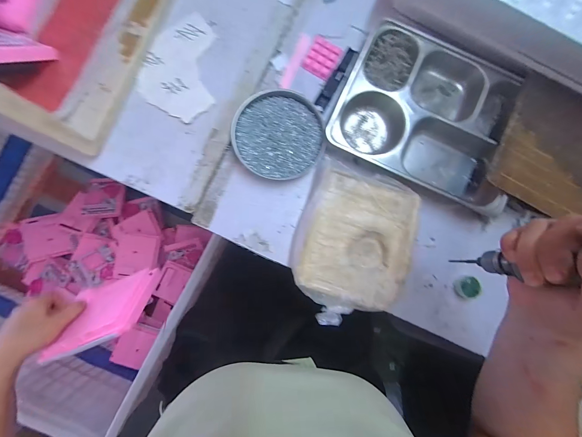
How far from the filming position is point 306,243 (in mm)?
385

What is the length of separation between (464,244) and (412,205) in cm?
12.2

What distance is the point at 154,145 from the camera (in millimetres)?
408

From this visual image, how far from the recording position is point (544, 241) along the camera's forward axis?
19.6cm

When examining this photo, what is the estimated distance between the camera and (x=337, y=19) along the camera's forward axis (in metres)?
0.445

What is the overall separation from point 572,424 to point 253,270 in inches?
16.27

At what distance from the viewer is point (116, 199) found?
99.6 cm

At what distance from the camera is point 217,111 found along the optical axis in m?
0.415

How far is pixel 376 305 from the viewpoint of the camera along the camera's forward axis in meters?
0.377

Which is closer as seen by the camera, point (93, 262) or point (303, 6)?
point (303, 6)

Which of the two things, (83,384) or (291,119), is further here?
(83,384)

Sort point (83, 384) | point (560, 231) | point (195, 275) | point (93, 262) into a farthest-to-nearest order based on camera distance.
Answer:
point (93, 262)
point (83, 384)
point (195, 275)
point (560, 231)

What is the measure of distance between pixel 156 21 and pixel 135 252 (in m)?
0.747

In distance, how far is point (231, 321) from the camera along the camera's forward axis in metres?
0.448

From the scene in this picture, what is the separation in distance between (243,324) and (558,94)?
583mm

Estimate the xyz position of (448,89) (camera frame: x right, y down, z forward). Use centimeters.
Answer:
(26.5, -21.6, 45.1)

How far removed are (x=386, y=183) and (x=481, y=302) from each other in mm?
234

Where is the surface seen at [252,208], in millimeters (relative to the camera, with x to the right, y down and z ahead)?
(-58, -15, 413)

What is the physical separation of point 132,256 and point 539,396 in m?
1.039

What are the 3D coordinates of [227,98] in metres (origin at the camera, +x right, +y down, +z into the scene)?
(-0.099, -0.186, 0.417)

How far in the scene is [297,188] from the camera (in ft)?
1.365

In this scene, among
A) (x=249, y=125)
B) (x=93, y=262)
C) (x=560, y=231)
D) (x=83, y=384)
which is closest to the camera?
(x=560, y=231)

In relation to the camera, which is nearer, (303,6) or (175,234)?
(303,6)
